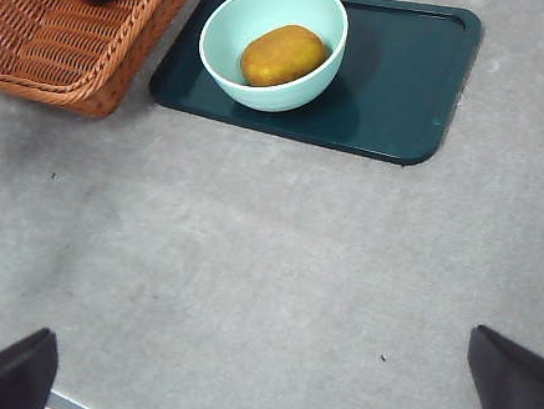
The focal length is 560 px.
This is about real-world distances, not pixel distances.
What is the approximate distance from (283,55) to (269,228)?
137 mm

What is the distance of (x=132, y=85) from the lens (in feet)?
1.740

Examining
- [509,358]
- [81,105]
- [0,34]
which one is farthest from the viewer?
[0,34]

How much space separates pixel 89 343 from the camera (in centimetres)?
40.6

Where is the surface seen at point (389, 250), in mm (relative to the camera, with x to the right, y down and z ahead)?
(83, 32, 400)

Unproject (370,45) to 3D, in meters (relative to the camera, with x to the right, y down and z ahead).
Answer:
(0.086, -0.139, 0.497)

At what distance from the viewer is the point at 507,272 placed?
0.377 meters

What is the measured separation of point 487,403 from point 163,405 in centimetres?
30.0

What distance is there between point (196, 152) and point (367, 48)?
17.6cm

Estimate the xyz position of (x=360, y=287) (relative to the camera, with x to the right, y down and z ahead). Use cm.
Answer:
(6.1, 5.8, 38.9)

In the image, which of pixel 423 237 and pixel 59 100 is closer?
pixel 423 237

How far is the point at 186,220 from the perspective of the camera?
17.45 inches

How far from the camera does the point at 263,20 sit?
1.605ft

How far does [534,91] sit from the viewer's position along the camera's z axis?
0.443 metres

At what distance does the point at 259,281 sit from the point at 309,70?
0.171 metres

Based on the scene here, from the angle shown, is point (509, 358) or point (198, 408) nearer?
point (509, 358)

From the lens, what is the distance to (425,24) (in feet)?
1.623

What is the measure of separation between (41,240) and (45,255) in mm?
15

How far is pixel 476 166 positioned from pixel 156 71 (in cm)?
29.9

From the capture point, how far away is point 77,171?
490 millimetres

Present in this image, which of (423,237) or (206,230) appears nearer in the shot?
(423,237)

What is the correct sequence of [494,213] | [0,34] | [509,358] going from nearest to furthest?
[509,358] < [494,213] < [0,34]

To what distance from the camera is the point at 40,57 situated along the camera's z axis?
22.10 inches
